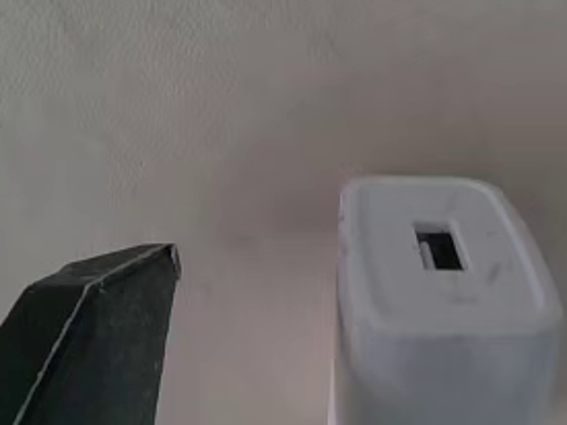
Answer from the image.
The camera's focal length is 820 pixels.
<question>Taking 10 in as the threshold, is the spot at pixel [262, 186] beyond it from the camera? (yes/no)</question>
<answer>no</answer>
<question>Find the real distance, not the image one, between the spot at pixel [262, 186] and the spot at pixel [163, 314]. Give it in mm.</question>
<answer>25 mm</answer>
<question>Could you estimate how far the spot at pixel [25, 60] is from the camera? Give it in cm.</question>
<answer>10.8 cm</answer>
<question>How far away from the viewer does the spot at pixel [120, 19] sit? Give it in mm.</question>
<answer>105 mm</answer>
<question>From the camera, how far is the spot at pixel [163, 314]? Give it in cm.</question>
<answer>9.9 cm</answer>
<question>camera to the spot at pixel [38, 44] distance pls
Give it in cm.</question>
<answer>10.6 cm</answer>
